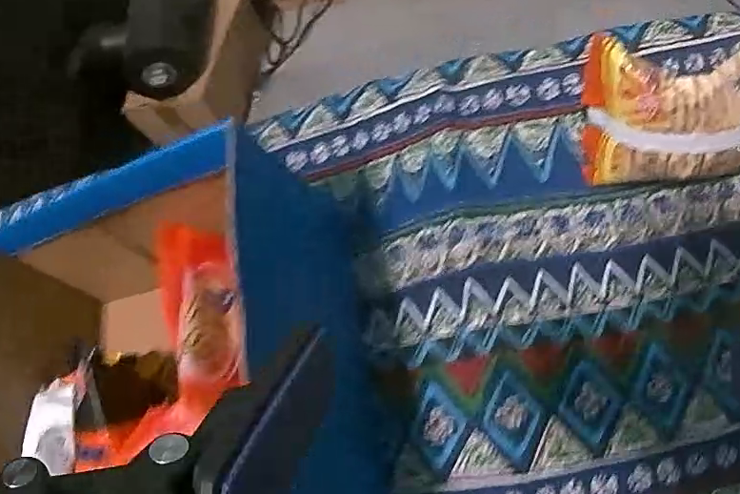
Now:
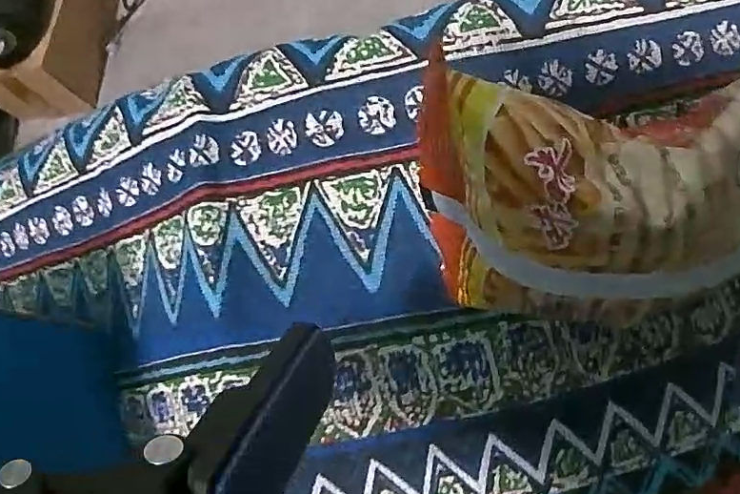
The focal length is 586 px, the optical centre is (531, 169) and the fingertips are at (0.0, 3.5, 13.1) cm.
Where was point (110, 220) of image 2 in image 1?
[363, 150]
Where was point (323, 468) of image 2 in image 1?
[510, 273]
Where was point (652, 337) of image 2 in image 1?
[702, 212]
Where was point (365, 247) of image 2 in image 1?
[540, 158]
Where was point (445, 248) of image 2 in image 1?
[588, 150]
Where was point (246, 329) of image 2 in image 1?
[467, 198]
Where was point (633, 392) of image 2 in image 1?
[692, 243]
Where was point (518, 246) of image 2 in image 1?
[631, 121]
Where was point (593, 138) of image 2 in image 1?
[664, 72]
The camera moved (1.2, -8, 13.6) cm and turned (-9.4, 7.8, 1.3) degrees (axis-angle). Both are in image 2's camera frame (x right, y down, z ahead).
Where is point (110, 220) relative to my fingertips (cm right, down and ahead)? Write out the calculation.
Match in image 1: (363, 150)
Lens distortion: too large to triangulate
Estimated depth ≈ 17.0 cm
Right of the camera ≈ -15.1 cm
Down from the camera ≈ 1.8 cm
Offset = (right, down, depth) − fingertips = (-15.1, 1.8, 17.0) − (0.0, 3.5, 13.1) = (-15.1, -1.7, 3.9) cm
If I closed now, would that point be between the fingertips? no
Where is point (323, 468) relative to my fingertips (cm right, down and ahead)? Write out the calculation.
Match in image 1: (510, 273)
Lens distortion: too large to triangulate
Estimated depth ≈ 14.5 cm
Right of the camera ≈ -6.0 cm
Down from the camera ≈ 8.6 cm
Offset = (right, down, depth) − fingertips = (-6.0, 8.6, 14.5) − (0.0, 3.5, 13.1) = (-6.0, 5.1, 1.4) cm
If I closed now, would that point be between the fingertips? no
